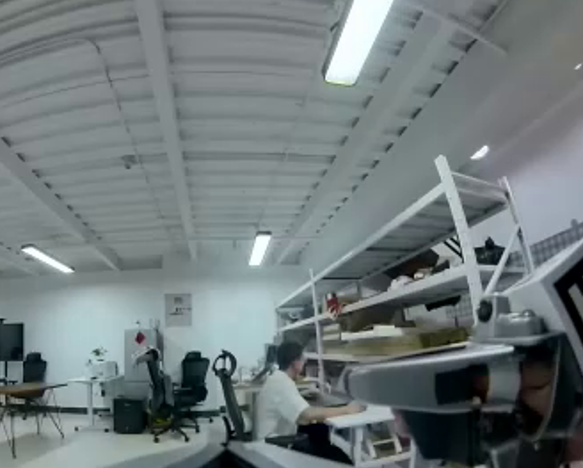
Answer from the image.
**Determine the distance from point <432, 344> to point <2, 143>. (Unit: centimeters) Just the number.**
346.4

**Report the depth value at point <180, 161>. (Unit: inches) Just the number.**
86.4

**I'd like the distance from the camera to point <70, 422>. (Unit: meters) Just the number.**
2.263

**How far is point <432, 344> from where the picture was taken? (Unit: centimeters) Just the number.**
152.1

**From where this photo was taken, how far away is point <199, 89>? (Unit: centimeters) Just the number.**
184.7

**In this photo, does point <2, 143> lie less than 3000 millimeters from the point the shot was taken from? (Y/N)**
Y

